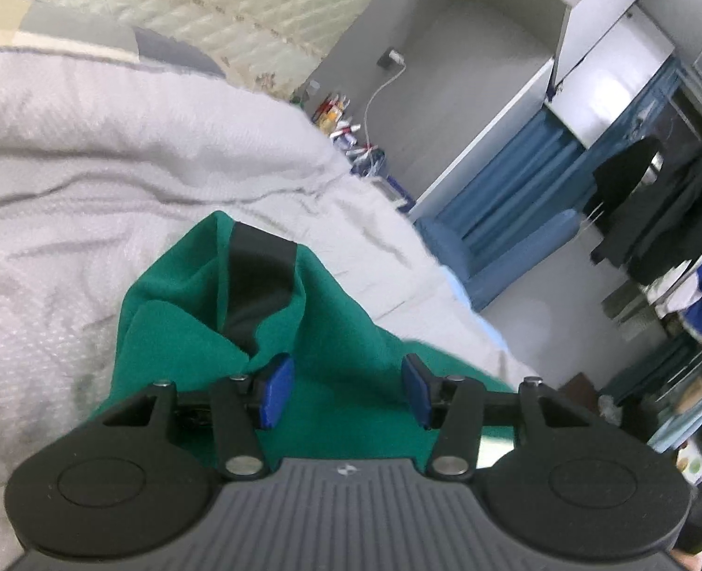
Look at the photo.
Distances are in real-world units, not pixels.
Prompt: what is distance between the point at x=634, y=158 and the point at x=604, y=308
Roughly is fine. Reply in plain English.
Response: Estimated: 3 feet.

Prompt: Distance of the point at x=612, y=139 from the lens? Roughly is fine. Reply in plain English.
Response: 5 feet.

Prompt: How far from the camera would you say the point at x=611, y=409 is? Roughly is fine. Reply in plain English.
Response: The point at x=611, y=409 sits about 5 feet away.

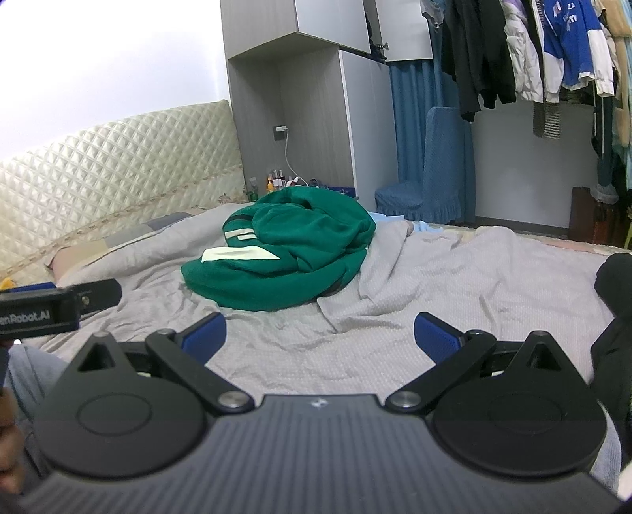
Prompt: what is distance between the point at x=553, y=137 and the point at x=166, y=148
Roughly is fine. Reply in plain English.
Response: Estimated: 7 feet.

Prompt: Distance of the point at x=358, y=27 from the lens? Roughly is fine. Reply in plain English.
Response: 5 feet.

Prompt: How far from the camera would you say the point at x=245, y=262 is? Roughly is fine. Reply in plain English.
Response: The point at x=245, y=262 sits about 2 feet away.

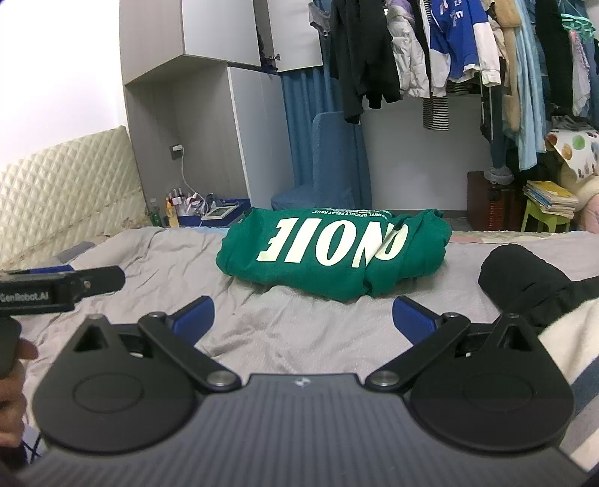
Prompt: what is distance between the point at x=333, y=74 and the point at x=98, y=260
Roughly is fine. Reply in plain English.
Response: Estimated: 6 feet.

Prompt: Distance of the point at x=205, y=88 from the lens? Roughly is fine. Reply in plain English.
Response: 5 feet.

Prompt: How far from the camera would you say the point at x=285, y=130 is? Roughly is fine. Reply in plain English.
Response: The point at x=285, y=130 sits about 7 feet away.

